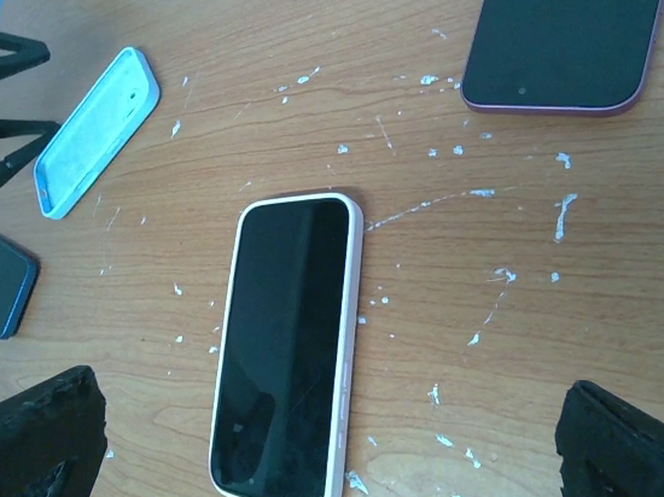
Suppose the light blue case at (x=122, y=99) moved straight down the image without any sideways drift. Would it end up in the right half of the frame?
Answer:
no
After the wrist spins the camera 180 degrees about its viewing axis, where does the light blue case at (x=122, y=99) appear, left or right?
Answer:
right
